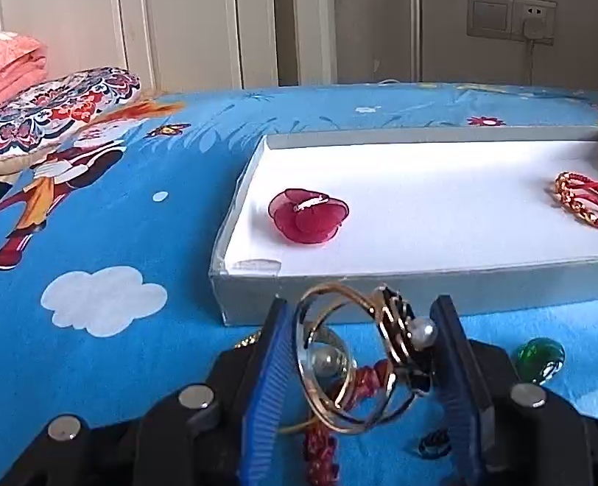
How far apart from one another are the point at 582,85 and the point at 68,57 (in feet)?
4.136

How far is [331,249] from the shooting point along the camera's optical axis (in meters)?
0.268

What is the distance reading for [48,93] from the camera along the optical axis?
785 mm

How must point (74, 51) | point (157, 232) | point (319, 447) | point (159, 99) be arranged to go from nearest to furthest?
point (319, 447) < point (157, 232) < point (159, 99) < point (74, 51)

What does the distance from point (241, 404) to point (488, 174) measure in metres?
0.293

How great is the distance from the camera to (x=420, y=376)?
0.357 ft

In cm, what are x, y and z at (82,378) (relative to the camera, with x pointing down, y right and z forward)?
(6.9, -11.0, 20.4)

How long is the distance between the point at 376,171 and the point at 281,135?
79 millimetres

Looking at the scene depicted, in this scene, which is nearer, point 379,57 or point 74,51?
point 379,57

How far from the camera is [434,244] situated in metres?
0.262

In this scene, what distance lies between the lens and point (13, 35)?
3.144 feet

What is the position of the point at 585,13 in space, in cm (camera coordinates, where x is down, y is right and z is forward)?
(-43.7, 54.2, 66.2)

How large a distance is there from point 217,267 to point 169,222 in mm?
121

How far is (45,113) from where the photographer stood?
66.3 centimetres

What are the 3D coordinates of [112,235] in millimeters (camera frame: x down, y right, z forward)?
(-3, -136, 311)

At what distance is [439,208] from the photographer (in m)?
0.292

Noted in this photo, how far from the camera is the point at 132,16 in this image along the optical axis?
932 millimetres

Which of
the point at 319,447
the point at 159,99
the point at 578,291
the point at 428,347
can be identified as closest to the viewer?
the point at 428,347

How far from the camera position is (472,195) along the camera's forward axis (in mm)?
300

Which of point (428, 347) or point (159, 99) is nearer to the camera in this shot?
point (428, 347)

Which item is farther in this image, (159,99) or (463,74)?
(463,74)

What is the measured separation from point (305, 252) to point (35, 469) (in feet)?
0.695

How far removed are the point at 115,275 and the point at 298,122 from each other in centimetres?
25.9
